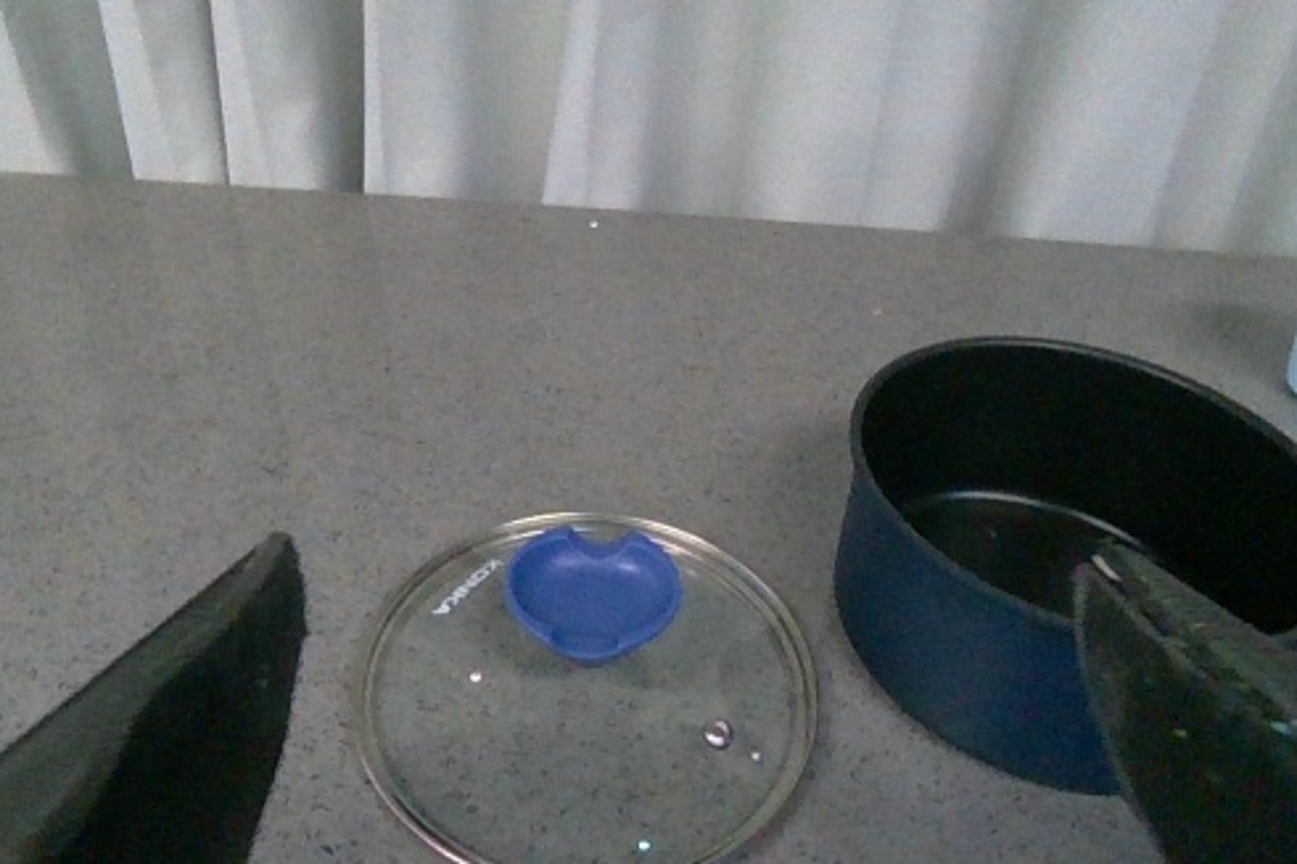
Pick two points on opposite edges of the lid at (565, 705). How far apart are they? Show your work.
Actual size ≈ 16.5 cm
Edges: (360, 705), (814, 705)
Size in pixels = 814 − 360 = 454 px
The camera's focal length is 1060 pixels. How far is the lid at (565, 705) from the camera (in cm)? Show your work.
Depth = focal length × actual size ÷ size in pixels = 1060 × 16.5 ÷ 454 = 38.5 cm
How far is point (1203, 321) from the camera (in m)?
0.64
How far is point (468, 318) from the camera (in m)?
0.62
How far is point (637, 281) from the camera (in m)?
0.67
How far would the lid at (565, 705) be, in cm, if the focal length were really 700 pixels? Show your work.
Depth = focal length × actual size ÷ size in pixels = 700 × 16.5 ÷ 454 = 25.4 cm
